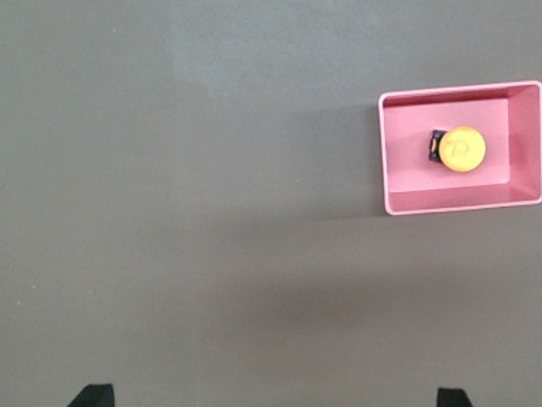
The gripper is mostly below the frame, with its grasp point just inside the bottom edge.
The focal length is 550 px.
- Please report the distance between the fingertips and the yellow button seen at (462, 147). Use a full sentence.
- The distance from the fingertips to the yellow button seen at (462, 147) is 13.8 inches.
